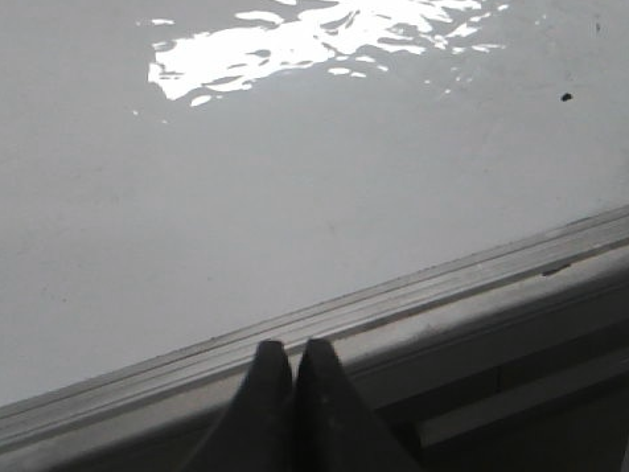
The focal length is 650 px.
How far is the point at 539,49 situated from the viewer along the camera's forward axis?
210 mm

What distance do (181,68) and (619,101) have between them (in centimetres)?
13.7

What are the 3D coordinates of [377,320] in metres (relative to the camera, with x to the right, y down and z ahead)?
(0.017, 0.023, 0.180)

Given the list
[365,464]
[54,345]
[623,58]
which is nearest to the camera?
[365,464]

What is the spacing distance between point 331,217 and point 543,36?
0.094 m

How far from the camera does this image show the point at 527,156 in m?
0.201

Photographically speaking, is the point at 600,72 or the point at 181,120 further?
the point at 600,72

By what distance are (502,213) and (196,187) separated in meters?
0.090

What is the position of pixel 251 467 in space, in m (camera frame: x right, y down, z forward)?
(-0.007, 0.026, 0.075)

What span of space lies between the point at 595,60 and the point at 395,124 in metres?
0.071

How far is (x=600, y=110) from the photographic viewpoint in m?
0.207

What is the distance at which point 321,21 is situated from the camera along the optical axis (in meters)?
0.202

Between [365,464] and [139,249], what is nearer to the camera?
[365,464]

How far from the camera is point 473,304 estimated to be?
0.184 metres

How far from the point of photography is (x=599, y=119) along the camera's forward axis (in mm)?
207

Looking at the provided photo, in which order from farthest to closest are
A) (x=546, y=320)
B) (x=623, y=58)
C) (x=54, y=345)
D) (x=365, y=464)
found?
(x=623, y=58)
(x=546, y=320)
(x=54, y=345)
(x=365, y=464)

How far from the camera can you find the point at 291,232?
0.186 m

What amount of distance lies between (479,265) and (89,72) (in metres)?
0.126

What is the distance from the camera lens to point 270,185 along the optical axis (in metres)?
0.188

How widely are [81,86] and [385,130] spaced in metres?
0.091

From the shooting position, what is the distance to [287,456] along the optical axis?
91 mm

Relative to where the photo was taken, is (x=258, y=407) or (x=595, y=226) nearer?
(x=258, y=407)

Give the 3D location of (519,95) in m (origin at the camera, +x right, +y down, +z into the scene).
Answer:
(0.064, -0.044, 0.205)
